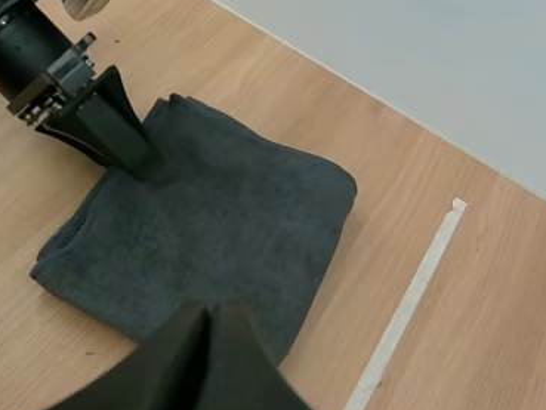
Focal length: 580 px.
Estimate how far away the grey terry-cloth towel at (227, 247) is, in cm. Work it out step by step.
Actual size ≈ 17.7 cm
Edges: (95, 187), (317, 289)
Size in pixels = √((317 - 95)² + (289 - 187)²) = 244 px
Depth = focal length · actual size / size in pixels = 580 · 17.7 / 244 = 42.1 cm
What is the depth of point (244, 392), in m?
0.078
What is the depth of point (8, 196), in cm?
41.5
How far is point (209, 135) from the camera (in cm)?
47.2
